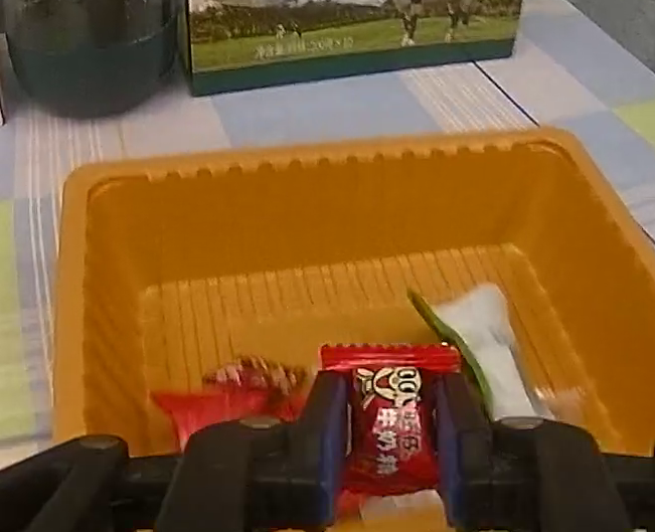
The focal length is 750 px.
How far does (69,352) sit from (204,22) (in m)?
0.300

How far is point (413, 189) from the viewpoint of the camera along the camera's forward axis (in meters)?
0.394

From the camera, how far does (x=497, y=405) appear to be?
1.023 ft

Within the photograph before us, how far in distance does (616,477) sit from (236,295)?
0.311 metres

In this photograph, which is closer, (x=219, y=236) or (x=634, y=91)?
(x=219, y=236)

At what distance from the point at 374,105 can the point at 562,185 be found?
19.3 centimetres

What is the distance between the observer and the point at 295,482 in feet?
0.316

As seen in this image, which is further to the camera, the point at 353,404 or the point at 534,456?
the point at 353,404

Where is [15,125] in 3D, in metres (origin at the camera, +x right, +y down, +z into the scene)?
(-0.228, -0.098, 0.505)

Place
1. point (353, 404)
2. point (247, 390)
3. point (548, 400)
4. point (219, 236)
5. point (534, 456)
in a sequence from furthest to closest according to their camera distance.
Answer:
point (219, 236)
point (548, 400)
point (247, 390)
point (353, 404)
point (534, 456)

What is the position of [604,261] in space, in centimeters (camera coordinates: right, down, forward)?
(13.9, -0.1, 36.1)

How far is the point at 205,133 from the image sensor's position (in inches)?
20.05

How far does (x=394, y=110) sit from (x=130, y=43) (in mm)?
198

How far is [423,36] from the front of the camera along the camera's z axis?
568 mm

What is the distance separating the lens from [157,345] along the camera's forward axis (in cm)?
36.6

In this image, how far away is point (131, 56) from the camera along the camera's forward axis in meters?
0.488

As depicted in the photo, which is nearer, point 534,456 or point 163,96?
point 534,456

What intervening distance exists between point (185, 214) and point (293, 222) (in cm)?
5.6

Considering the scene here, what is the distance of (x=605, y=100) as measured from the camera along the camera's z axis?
1.870 feet

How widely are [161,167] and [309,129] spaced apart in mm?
179

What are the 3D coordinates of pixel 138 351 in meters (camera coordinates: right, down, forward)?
(-0.092, 0.042, 0.357)

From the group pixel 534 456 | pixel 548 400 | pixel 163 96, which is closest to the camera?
pixel 534 456

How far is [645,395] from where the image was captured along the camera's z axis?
32.8cm
